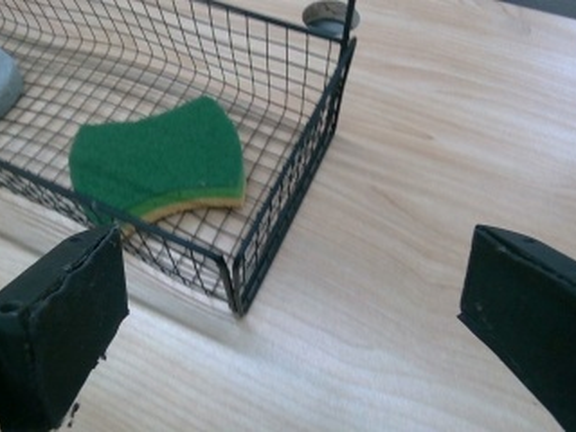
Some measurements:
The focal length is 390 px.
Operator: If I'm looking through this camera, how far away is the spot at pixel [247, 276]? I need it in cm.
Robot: Roughly 21.8 centimeters.
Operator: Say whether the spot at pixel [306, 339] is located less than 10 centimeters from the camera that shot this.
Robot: no
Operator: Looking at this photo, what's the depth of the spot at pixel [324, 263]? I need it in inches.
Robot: Around 8.9 inches.
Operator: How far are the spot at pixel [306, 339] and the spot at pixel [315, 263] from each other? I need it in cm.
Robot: Just about 4.3 centimeters.
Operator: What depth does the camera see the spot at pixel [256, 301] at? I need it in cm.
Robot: That's 21.4 centimeters.
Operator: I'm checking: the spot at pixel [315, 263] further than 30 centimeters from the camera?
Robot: no
